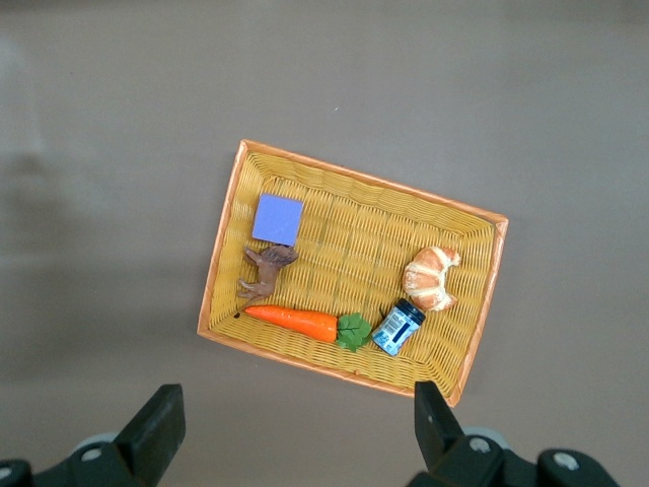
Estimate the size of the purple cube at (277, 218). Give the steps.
Physical size: about 6.1 cm
Opposite edges: (272, 241), (282, 197)
Size in the image = sqrt((282 - 272)^2 + (241 - 197)^2) = 45 px
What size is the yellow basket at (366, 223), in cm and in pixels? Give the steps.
Physical size: about 38.6 cm
Opposite edges: (216, 237), (485, 313)
Size in the image = sqrt((485 - 216)^2 + (313 - 237)^2) = 280 px
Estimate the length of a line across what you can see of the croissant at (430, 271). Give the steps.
Physical size: about 9.3 cm
Opposite edges: (427, 311), (433, 247)
Size in the image = sqrt((433 - 427)^2 + (311 - 247)^2) = 64 px
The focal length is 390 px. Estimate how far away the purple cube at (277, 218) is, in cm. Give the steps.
Depth = focal length * physical size / size in the image = 390 * 6.1 / 45 = 52.9 cm
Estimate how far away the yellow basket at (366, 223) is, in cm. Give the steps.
Depth = focal length * physical size / size in the image = 390 * 38.6 / 280 = 53.8 cm
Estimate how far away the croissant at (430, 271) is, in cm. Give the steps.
Depth = focal length * physical size / size in the image = 390 * 9.3 / 64 = 56.7 cm
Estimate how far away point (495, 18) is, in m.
0.58
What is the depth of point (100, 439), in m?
0.11
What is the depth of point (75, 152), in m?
0.59
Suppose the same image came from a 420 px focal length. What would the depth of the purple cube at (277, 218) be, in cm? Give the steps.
Depth = focal length * physical size / size in the image = 420 * 6.1 / 45 = 56.9 cm
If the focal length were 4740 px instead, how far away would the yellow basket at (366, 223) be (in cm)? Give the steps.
Depth = focal length * physical size / size in the image = 4740 * 38.6 / 280 = 653.4 cm
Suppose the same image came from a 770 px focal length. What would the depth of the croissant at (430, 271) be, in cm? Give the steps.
Depth = focal length * physical size / size in the image = 770 * 9.3 / 64 = 111.9 cm
